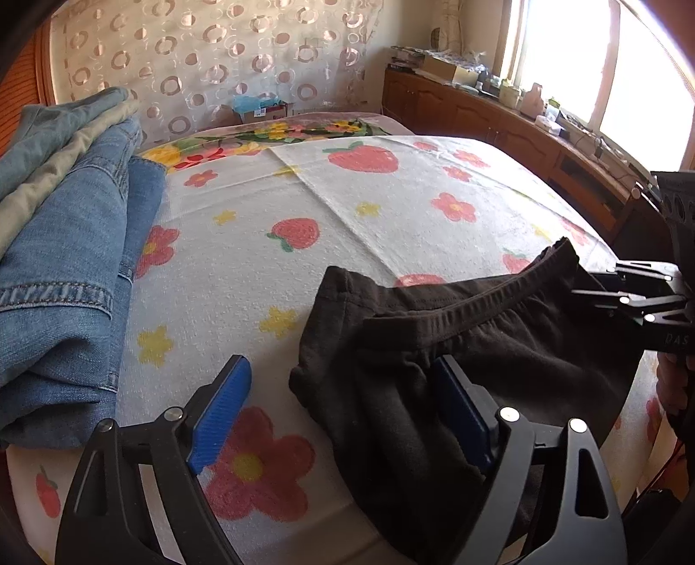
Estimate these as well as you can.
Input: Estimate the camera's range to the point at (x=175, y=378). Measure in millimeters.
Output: I'd estimate 112 mm.
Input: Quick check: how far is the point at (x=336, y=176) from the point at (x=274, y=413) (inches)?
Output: It comes to 7.8 in.
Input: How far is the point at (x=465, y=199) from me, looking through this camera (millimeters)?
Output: Depth: 225 mm.
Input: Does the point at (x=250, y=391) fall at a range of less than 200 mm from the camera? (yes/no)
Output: Yes
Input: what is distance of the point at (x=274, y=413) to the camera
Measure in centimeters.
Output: 10.8 cm or so.
